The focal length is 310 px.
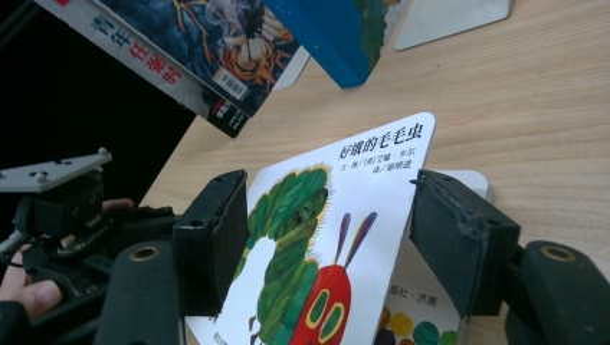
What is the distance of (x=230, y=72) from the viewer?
0.372m

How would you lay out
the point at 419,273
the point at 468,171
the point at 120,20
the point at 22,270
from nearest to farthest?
1. the point at 419,273
2. the point at 468,171
3. the point at 22,270
4. the point at 120,20

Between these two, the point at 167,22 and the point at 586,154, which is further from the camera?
the point at 167,22

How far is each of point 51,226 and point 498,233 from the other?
256 millimetres

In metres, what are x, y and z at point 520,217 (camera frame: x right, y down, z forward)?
(0.089, 0.019, 0.129)

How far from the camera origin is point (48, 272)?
7.73 inches

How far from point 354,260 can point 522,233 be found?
7.9 cm

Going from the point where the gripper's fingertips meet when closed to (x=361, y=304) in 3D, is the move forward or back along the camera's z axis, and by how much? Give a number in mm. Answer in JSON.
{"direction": "back", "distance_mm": 28}

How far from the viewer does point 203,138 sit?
0.480 meters

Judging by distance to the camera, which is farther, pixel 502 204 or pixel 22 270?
pixel 22 270

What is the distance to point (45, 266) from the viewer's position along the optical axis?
20.0 centimetres

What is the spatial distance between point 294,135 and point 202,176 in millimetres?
166

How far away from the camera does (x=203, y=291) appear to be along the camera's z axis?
2.67 inches

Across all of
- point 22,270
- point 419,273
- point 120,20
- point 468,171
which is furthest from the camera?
point 120,20

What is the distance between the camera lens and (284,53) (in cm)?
39.4

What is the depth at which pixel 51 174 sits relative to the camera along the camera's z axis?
21.6 cm

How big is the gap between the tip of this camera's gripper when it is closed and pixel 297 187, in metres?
0.067

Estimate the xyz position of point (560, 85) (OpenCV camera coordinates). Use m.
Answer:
(0.121, -0.041, 0.146)

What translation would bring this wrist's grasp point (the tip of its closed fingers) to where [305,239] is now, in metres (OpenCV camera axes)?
(-0.008, 0.025, 0.033)

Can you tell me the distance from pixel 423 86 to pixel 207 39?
25.8 centimetres

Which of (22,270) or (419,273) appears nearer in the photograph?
(419,273)

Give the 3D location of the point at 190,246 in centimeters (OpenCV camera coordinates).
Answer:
(-2.4, 1.5, 6.5)

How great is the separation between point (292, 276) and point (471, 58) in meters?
0.169

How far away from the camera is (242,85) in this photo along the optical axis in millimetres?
379

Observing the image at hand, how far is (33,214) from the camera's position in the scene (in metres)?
0.204

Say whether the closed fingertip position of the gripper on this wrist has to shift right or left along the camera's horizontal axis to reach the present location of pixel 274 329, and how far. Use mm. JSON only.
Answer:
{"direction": "left", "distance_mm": 22}
